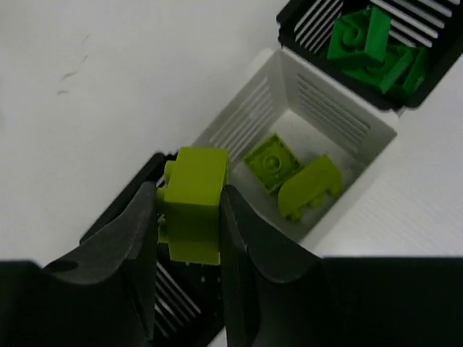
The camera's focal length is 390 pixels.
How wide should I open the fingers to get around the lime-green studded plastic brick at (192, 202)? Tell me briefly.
0.7 in
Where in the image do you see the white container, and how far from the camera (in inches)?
(337, 118), 9.1 in
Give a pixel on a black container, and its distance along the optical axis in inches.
(318, 0), 8.7 in
